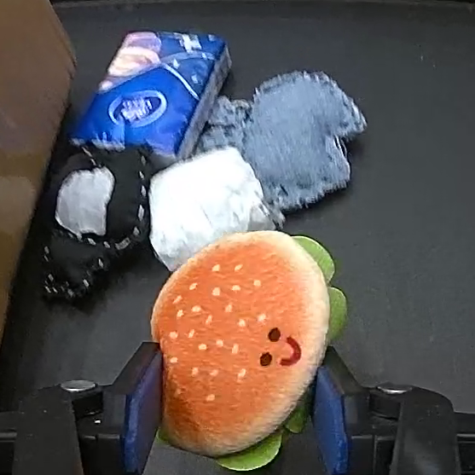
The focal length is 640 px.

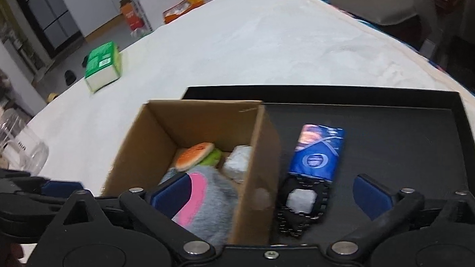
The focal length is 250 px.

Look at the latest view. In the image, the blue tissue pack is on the right.
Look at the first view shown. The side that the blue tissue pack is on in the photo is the left.
